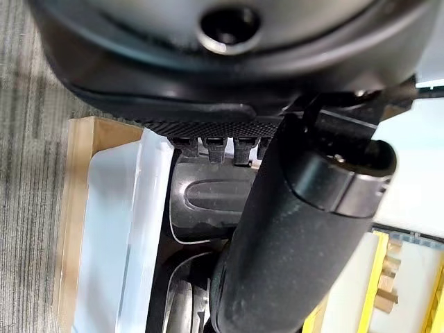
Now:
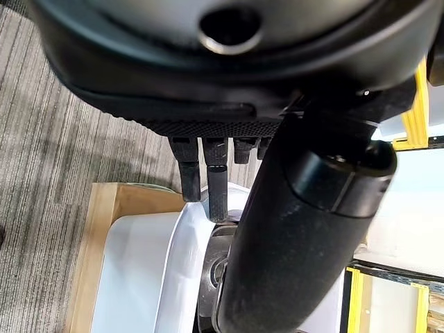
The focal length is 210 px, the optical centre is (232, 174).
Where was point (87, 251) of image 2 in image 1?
[71, 185]
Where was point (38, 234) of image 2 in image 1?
[21, 168]
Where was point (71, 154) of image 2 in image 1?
[44, 87]
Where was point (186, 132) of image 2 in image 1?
on the gripper
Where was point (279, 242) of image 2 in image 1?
on the gripper
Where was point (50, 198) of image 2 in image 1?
[28, 133]
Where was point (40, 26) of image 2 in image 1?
on the gripper
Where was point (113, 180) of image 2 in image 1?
[89, 116]
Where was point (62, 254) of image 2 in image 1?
[47, 188]
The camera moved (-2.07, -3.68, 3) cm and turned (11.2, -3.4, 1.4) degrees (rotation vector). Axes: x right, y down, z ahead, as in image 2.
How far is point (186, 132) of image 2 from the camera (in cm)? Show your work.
Match in image 1: it moves with the camera, so can't triangulate
Depth ≈ 9.4 cm
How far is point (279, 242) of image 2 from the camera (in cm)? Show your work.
Match in image 1: it moves with the camera, so can't triangulate
Depth ≈ 6.8 cm
